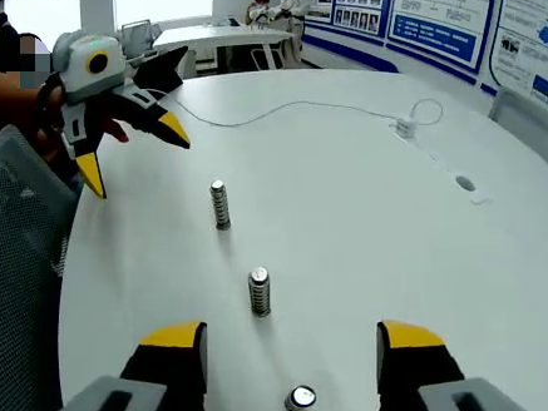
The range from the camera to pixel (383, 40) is 91 in.
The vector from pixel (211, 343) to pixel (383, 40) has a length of 123 in.
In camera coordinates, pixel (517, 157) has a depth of 19 in.
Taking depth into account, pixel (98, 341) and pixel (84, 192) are 10 in apart.
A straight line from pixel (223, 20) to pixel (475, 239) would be 172 in long.
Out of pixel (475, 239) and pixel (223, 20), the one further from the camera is pixel (223, 20).
